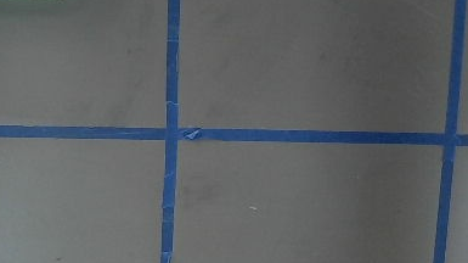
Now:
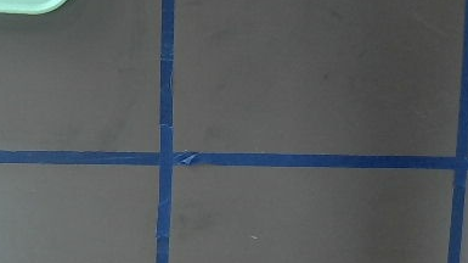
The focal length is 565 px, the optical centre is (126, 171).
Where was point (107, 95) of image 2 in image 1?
[117, 74]
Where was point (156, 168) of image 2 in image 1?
[162, 143]
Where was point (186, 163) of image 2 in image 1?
[190, 138]
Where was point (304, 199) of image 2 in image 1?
[301, 172]
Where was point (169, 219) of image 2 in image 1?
[174, 191]
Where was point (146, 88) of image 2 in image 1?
[153, 67]
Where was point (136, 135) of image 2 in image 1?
[144, 112]
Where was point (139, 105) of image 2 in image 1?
[146, 83]
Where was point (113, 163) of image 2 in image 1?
[122, 138]
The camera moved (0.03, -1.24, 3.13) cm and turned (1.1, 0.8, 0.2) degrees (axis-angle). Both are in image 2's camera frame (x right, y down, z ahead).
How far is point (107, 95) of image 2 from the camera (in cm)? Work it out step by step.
Match in image 1: (117, 74)
Lens distortion: small
Corrected for the turn = (117, 74) rotated by (-1.1, -0.8, -0.2) degrees = (109, 85)
Parallax in y = 85 - 95 = -10 px
Pixels from centre = 85 - 171 = -86 px
Depth = (focal length * move down - pixels from centre * move ahead) / parallax = (565 * (-1.24) - (-86) * 3.13) / (-10) = (-700.6 - (-269.18)) / (-10) = -431.42 / (-10) = 43.1 cm
